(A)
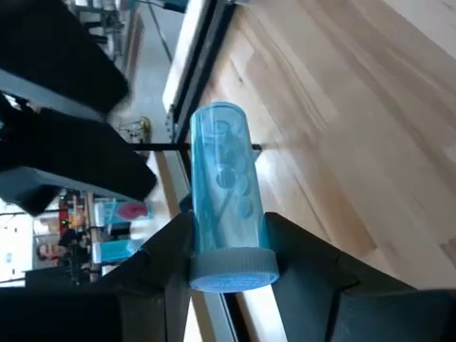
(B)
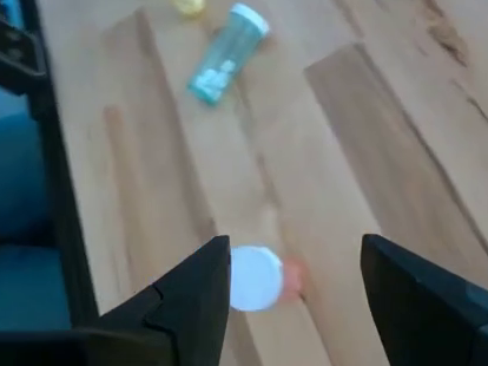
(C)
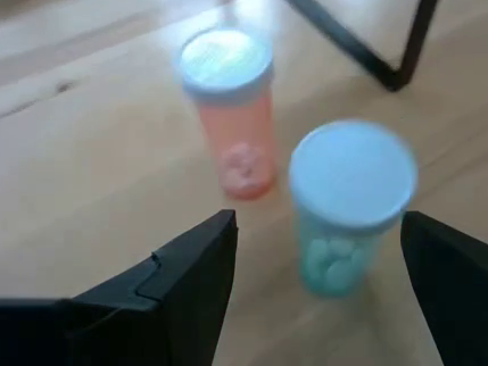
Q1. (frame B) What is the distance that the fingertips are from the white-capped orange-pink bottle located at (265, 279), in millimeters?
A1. Something like 48 millimetres.

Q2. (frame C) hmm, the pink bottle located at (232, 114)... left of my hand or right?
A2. Confirmed: left.

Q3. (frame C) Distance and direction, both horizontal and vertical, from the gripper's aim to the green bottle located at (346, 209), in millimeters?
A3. Move the gripper 2 millimetres to the right and 17 millimetres up.

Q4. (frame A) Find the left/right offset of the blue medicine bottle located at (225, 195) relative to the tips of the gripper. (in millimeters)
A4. Probably 4 millimetres to the left.

